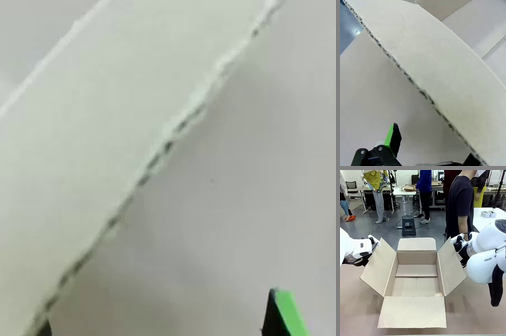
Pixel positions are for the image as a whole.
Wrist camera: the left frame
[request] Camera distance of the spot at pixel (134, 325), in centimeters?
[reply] 24.3cm
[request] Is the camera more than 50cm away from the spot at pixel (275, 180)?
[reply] No
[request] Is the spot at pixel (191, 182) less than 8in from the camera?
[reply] No
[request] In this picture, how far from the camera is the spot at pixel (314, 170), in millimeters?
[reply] 290mm
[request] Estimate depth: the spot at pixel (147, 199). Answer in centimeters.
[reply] 26.1cm
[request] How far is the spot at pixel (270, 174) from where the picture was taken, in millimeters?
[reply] 282mm
